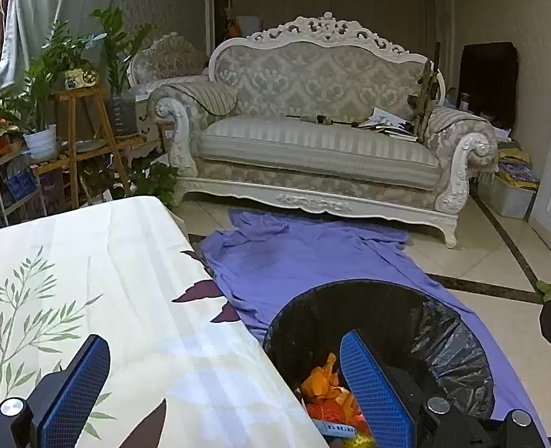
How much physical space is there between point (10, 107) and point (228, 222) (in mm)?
1230

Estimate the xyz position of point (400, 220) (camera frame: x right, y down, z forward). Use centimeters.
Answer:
(67.0, -2.9, 167.2)

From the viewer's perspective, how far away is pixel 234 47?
85.65 inches

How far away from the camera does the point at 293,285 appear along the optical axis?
1289 millimetres

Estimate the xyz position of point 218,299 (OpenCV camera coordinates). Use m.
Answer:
(-0.051, 0.068, 0.287)

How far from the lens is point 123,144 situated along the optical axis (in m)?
1.35

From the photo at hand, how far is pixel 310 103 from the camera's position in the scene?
2076mm

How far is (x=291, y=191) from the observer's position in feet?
5.65

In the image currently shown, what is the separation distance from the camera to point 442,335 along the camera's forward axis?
1.235ft

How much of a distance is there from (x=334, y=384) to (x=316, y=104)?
1951 mm

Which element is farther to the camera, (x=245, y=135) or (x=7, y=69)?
(x=245, y=135)

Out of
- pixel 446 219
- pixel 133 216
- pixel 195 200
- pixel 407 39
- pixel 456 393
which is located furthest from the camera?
pixel 407 39

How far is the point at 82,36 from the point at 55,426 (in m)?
1.48

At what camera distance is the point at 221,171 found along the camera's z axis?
175.8 centimetres

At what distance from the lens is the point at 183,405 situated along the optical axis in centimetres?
18.9

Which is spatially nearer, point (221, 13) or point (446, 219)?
point (446, 219)

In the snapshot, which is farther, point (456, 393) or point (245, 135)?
point (245, 135)

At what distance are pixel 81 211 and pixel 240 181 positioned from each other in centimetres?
134.8

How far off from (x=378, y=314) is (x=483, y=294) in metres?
1.24

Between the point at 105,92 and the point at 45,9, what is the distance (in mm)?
614

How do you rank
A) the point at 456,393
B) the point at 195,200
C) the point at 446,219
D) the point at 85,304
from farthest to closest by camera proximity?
the point at 195,200 → the point at 446,219 → the point at 456,393 → the point at 85,304

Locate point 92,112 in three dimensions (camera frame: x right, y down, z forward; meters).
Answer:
(-0.792, -0.517, 1.243)

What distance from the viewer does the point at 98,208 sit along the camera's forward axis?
441mm
